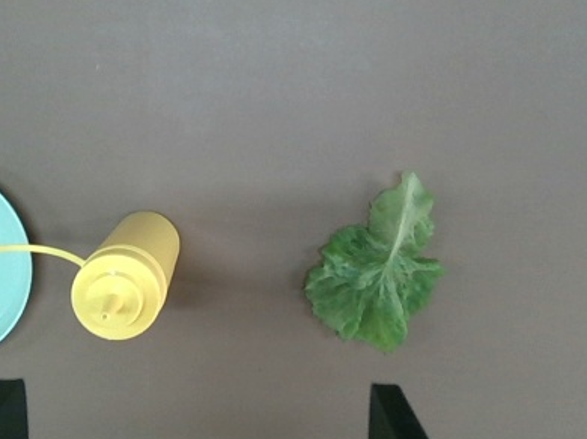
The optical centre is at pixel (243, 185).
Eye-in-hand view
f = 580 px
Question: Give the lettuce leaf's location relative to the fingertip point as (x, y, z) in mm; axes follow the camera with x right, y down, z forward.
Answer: 130, 30, 379

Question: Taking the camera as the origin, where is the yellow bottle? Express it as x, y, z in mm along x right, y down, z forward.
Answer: -82, 69, 392

